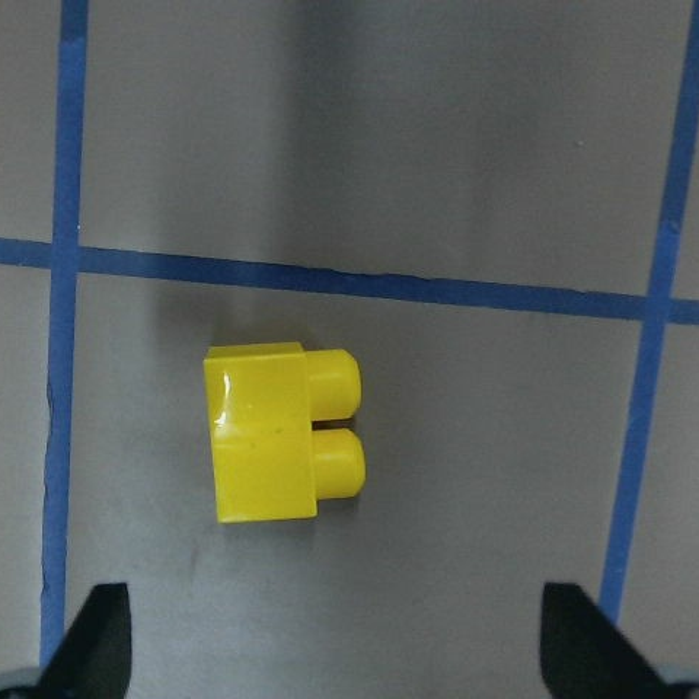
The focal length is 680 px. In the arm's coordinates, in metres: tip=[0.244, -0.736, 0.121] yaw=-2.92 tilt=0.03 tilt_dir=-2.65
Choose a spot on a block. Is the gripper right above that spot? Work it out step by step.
Block: pixel (277, 453)
Spot straight below the gripper: (315, 483)
Offset right in the image ≈ -0.014 m
Offset up in the image ≈ 0.012 m
Image right, in the arm's axes = (cos(yaw), sin(yaw)) = (cos(-2.92), sin(-2.92)) = (-0.976, -0.220)
Image up, in the arm's axes = (-sin(yaw), cos(yaw)) = (0.220, -0.976)
Move = offset right * image right + offset up * image up = -0.014 * (-0.976, -0.220) + 0.012 * (0.220, -0.976) = (0.016, -0.009) m
Goal = tip + move = (0.244, -0.736) + (0.016, -0.009) = (0.260, -0.745) m
Distance to move = sqrt(0.016^2 + (-0.009)^2) = 0.018 m
Lined up (within 0.02 m)? 0.018 < 0.02, so yes
